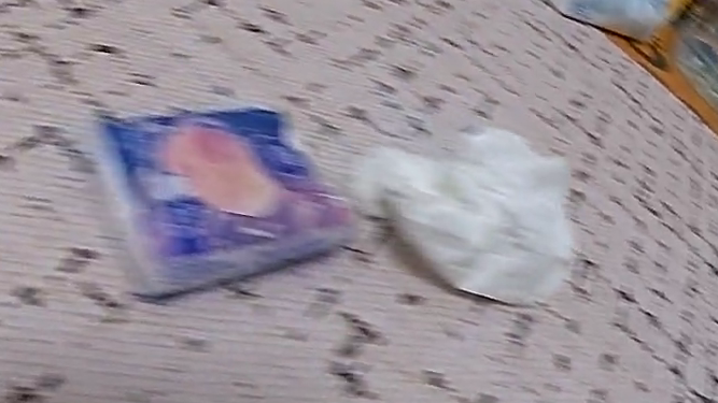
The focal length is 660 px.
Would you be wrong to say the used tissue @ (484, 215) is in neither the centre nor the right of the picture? yes
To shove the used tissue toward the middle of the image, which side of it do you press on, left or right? right
